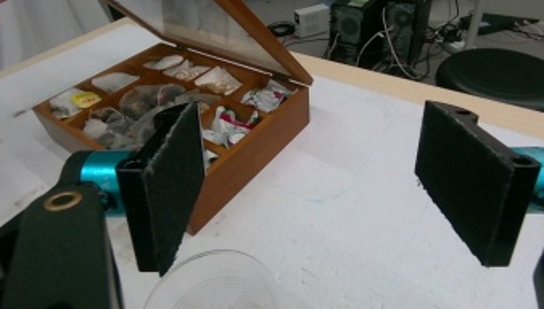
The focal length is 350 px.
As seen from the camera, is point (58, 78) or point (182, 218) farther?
point (58, 78)

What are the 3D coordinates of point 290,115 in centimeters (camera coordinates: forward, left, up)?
(38.1, -2.1, 4.3)

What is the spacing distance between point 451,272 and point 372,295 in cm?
6.6

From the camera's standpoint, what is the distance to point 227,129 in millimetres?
351

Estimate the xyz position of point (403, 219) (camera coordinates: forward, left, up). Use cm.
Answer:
(31.1, -11.8, -5.8)

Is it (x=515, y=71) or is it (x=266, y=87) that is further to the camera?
(x=515, y=71)

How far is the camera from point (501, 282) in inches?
10.27

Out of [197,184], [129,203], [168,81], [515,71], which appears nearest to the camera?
[129,203]

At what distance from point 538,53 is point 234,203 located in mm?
2108

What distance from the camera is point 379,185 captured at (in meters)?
0.342

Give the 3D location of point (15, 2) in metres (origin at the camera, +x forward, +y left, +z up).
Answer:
(1.581, 1.155, 0.686)

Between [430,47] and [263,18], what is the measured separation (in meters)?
1.137

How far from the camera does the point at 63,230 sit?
6.2 cm

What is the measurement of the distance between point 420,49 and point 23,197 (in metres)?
1.878

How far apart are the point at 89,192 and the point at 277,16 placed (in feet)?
8.374

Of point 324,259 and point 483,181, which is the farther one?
point 324,259

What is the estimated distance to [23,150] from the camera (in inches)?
17.25

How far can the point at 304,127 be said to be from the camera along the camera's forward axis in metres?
0.418

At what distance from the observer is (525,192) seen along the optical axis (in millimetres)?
70

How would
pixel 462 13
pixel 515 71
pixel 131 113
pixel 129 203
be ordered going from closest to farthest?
pixel 129 203 < pixel 131 113 < pixel 515 71 < pixel 462 13

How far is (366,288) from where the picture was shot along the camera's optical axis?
0.880 feet

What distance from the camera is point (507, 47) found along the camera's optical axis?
1840 millimetres

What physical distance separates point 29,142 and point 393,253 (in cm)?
44.9
